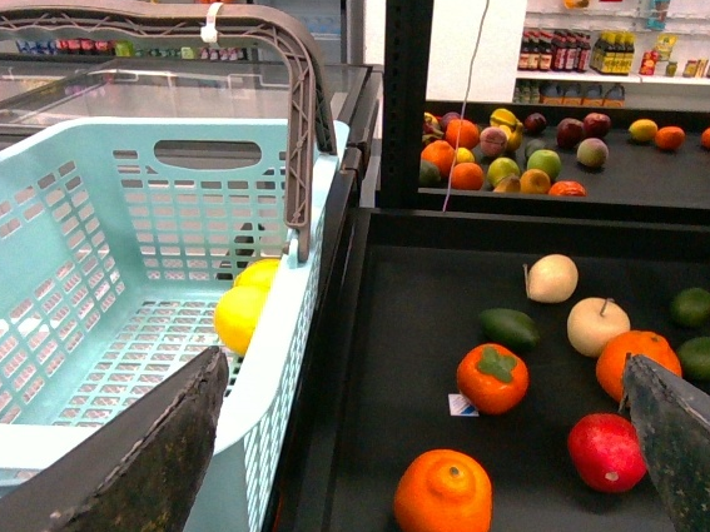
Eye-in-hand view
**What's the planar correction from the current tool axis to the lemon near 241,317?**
It's 12.9 cm left and 18.8 cm down in the gripper's frame.

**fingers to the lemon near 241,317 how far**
The lemon near 241,317 is 35.5 cm away.

